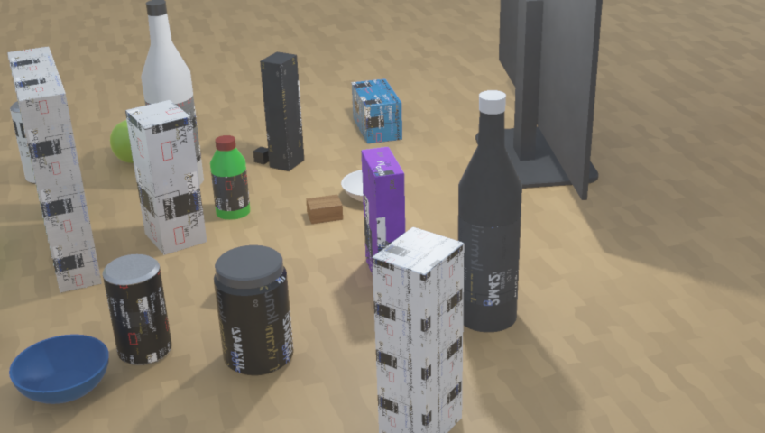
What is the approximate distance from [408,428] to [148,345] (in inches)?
13.53

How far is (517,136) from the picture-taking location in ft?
5.48

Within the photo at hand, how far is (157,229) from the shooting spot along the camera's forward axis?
143.3 centimetres

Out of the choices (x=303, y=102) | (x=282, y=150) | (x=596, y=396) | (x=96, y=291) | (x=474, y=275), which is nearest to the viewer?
(x=596, y=396)

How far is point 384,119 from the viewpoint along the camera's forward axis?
174.9cm

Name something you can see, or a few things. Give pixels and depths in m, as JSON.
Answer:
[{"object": "box", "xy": [382, 200], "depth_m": 1.277}, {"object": "block", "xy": [324, 208], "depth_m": 1.503}]

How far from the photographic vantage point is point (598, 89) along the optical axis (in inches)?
77.13

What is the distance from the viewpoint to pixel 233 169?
4.896 feet

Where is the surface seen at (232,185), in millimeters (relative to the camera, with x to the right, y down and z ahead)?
(-225, -47, 1503)

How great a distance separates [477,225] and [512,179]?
68 mm

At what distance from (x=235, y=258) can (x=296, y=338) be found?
0.498 ft

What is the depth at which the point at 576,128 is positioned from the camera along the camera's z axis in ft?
4.60

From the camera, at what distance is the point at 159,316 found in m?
1.19

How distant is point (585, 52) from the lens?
1.33 m

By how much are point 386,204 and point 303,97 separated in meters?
0.74

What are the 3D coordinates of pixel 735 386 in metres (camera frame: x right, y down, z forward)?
(0.403, 0.194, 1.142)

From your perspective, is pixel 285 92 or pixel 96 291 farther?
pixel 285 92

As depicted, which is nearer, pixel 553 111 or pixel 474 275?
pixel 474 275
